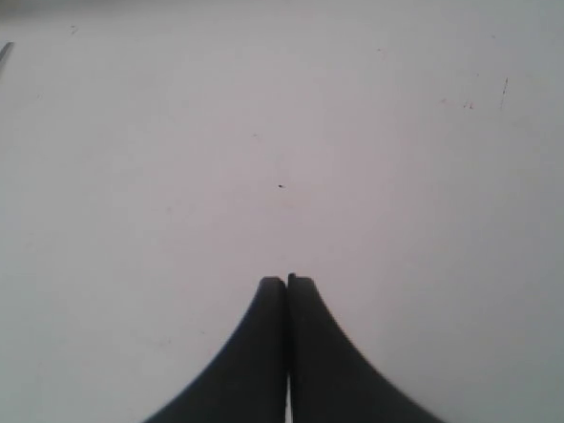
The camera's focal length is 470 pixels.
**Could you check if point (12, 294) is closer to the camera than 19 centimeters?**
No.

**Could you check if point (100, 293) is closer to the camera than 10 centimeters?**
No.

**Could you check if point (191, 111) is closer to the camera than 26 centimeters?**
No.

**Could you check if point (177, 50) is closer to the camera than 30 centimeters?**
No.

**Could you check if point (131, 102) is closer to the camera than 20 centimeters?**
No.

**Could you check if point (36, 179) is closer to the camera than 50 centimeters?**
Yes.

